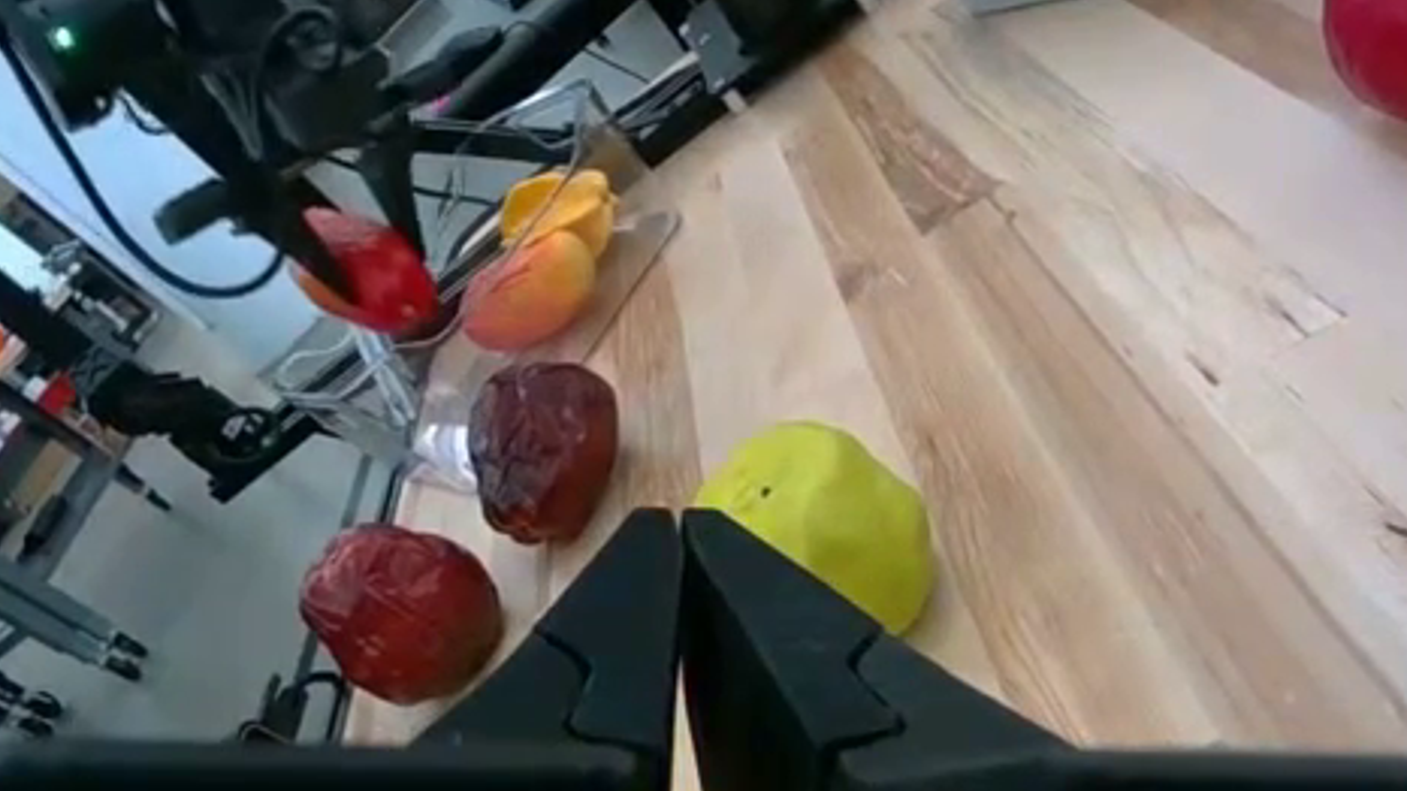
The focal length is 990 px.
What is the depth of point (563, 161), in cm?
72.2
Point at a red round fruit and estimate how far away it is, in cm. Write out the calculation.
Location: (397, 590)
Edge pixels: (353, 680), (450, 541)
Size in pixels = √((450 − 353)² + (680 − 541)²) = 169 px
True size ≈ 7.3 cm
Distance from the camera = focal length × true size / size in pixels = 990 × 7.3 / 169 = 42.8 cm
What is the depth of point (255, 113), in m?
0.508
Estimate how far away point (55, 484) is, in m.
3.721
